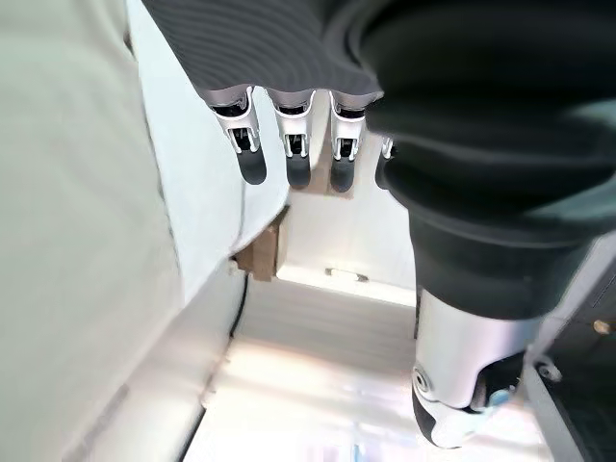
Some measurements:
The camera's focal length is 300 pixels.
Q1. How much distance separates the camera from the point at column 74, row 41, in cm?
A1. 32.3 cm

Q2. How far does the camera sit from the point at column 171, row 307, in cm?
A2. 68.8 cm

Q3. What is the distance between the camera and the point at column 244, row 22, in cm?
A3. 6.3 cm

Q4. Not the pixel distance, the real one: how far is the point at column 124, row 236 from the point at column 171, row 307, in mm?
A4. 266 mm

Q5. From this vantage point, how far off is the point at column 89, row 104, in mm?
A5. 364 mm

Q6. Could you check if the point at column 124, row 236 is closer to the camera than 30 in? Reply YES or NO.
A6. YES

